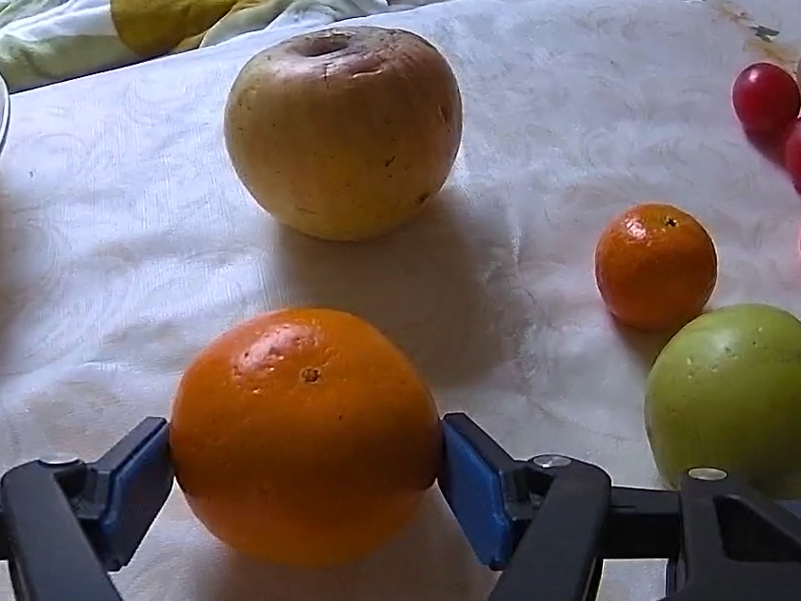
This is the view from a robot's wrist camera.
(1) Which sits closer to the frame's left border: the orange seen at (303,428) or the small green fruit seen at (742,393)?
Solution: the orange
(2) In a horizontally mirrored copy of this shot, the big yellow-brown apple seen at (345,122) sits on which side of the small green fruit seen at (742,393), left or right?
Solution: right
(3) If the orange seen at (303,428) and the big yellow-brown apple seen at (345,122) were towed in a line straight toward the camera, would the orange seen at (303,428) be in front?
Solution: yes
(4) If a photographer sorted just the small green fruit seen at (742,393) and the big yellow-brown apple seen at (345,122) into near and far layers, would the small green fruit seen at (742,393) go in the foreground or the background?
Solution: the foreground
